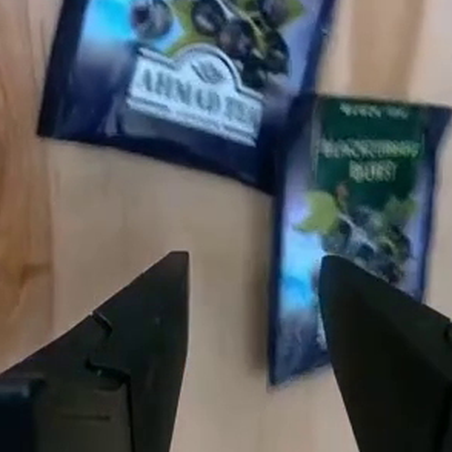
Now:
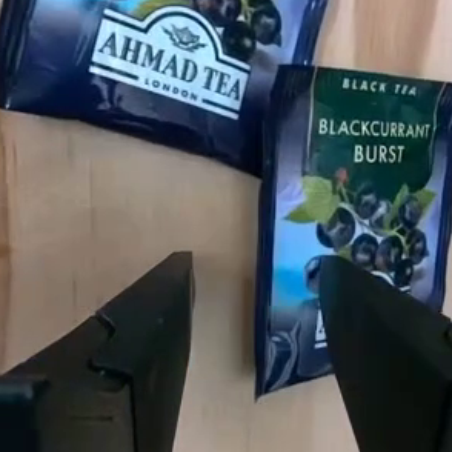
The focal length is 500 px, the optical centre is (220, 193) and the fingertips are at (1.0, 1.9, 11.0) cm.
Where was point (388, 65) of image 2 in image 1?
[379, 89]
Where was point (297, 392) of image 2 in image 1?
[301, 385]
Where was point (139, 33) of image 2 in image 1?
[170, 69]
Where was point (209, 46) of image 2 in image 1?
[230, 79]
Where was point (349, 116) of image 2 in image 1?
[349, 138]
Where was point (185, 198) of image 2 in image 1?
[207, 216]
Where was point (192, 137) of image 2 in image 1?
[215, 160]
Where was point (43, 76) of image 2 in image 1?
[87, 109]
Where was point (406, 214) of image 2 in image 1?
[394, 222]
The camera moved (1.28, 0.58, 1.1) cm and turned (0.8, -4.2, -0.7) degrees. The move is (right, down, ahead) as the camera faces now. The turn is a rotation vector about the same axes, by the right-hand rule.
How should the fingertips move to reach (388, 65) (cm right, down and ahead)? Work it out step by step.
Match in image 1: (379, 89)
Lens distortion: small
Without the rotation = (379, 89) rotated by (-0.8, 4.2, 0.7) degrees = (421, 96)
Disparity in x = 421 - 388 = 33 px
Pixels from centre = 421 - 220 = 201 px
Depth = (focal length * move right - pixels from centre * move ahead) / disparity = (500 * 1.28 - 201 * 1.1) / 33 = (640 - 221.1) / 33 = 418.9 / 33 = 12.7 cm
Right of the camera = (x - centre x) * depth / focal length = (388 - 220) * 12.7 / 500 = 4.3 cm
Down from the camera = (y - centre y) * depth / focal length = (65 - 193) * 12.7 / 500 = -3.3 cm
From the fingertips = (right, down, depth) - fingertips = (4.3, -3.3, 12.7) - (1.0, 1.9, 11.0) = (3.3, -5.2, 1.7) cm
Would the fingertips close on that exact spot? no
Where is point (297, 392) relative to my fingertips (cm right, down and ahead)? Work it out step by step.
Match in image 1: (301, 385)
Lens distortion: small
Without the rotation = (301, 385) rotated by (-0.8, 4.2, 0.7) degrees = (337, 397)
Disparity in x = 337 - 297 = 40 px
Pixels from centre = 337 - 220 = 117 px
Depth = (focal length * move right - pixels from centre * move ahead) / disparity = (500 * 1.28 - 117 * 1.1) / 40 = (640 - 128.7) / 40 = 511.3 / 40 = 12.8 cm
Right of the camera = (x - centre x) * depth / focal length = (297 - 220) * 12.8 / 500 = 2.0 cm
Down from the camera = (y - centre y) * depth / focal length = (392 - 193) * 12.8 / 500 = 5.1 cm
From the fingertips = (right, down, depth) - fingertips = (2.0, 5.1, 12.8) - (1.0, 1.9, 11.0) = (1.0, 3.2, 1.8) cm
Would the fingertips close on that exact spot? no
